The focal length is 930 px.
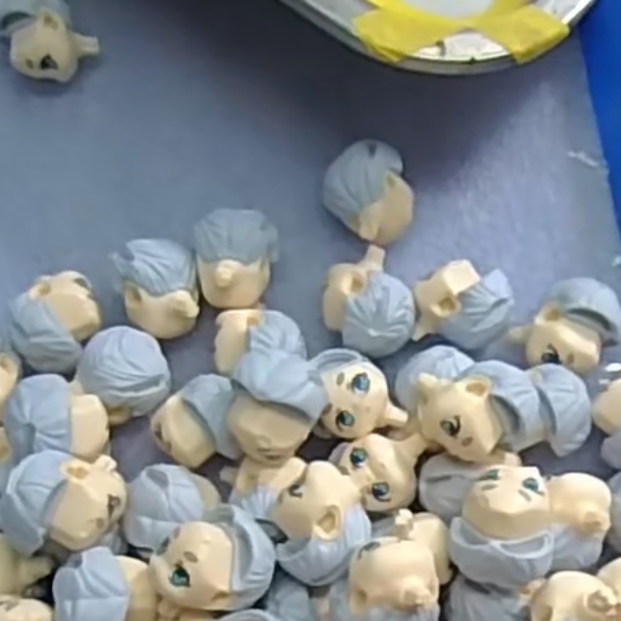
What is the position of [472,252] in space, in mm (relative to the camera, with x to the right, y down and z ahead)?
(48, -17, 279)

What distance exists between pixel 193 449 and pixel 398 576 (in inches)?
2.77

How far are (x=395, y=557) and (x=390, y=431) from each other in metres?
0.053

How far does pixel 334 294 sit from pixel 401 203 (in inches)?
1.34

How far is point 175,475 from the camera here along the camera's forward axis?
0.754 ft

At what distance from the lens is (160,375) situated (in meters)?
0.250

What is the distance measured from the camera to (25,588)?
0.226m

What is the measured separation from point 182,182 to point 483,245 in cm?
9.2

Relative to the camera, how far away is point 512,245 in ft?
0.913

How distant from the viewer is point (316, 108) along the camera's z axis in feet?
0.961

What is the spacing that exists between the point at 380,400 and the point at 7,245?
0.125m

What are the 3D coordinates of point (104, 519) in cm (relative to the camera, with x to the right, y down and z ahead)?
(-4.8, 4.9, 21.6)

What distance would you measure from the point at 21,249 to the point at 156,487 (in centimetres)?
9.5

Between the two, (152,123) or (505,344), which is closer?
(505,344)

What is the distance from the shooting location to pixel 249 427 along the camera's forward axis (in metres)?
0.225

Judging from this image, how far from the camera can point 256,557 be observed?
21.2 cm

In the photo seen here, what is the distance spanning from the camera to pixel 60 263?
0.280 meters

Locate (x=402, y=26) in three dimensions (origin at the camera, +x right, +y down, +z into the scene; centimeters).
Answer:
(2.3, -6.8, 23.6)

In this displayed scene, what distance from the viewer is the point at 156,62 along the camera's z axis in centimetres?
30.0

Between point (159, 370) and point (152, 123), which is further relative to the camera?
point (152, 123)
